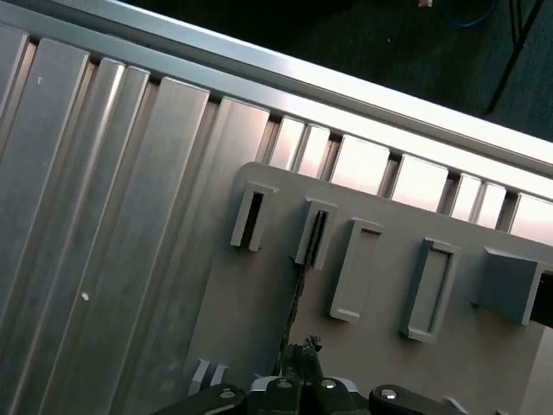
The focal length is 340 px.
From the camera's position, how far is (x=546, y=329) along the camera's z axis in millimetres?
214

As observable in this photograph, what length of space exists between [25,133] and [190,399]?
19.3cm

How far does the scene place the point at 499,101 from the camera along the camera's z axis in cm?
105.5

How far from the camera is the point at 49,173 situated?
8.15 inches

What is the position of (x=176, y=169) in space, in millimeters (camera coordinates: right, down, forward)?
(-60, -26, 210)

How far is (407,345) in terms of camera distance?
207mm

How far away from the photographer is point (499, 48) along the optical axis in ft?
3.46

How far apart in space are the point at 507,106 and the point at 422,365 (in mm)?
1141

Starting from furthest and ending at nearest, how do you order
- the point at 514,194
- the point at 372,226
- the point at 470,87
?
the point at 470,87 > the point at 514,194 > the point at 372,226

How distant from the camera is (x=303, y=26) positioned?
1035mm

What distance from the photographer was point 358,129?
21.3cm

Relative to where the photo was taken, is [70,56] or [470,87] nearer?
[70,56]

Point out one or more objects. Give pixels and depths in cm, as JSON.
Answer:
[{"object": "ribbed metal table", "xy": [104, 189], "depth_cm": 20.9}, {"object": "board", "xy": [246, 298], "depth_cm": 20.6}]

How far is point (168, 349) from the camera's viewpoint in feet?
0.69

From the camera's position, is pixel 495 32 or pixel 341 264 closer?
pixel 341 264

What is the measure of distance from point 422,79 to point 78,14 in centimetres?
105.1

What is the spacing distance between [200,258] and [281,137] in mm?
89

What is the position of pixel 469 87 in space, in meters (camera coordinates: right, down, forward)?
(0.601, -0.385, 1.049)
